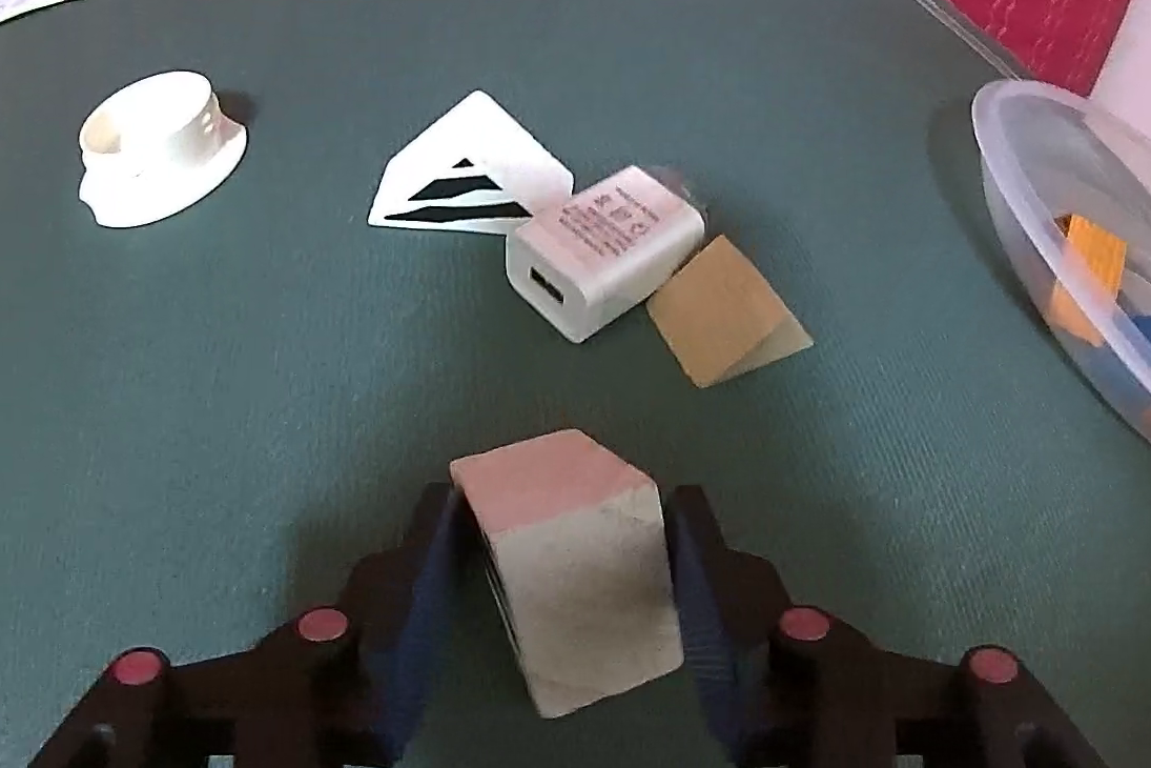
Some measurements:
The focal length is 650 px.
If the image is split into two equal columns numbered 0 and 1 from the right, which holds the orange block located at (1093, 245), column 1 or column 0?
Column 0.

Suppose a tracker confused the two and placed the orange block located at (1093, 245) at the white charger located at (586, 260)'s location. In the image, is its error toward the left or right?
Left.

